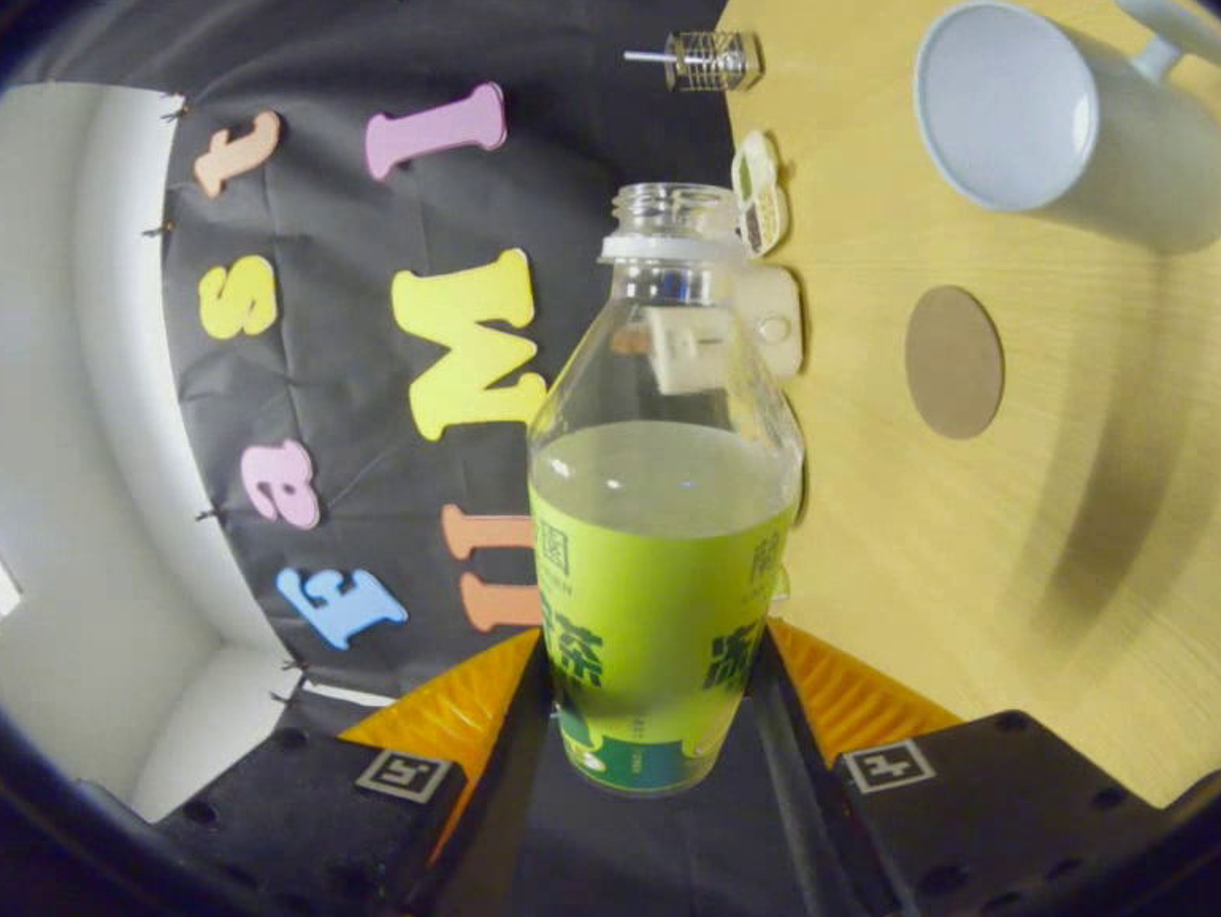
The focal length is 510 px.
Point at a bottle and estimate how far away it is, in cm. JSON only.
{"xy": [663, 435], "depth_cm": 9.0}
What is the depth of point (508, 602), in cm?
96.4
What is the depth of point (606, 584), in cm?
9.2
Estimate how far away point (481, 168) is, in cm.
74.8
